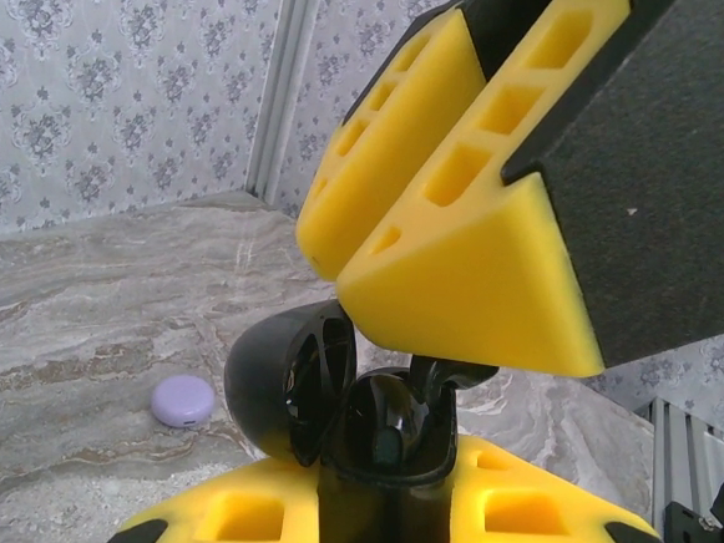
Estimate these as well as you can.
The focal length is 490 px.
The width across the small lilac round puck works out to 1.8 inches.
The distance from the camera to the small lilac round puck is 15.6 inches.
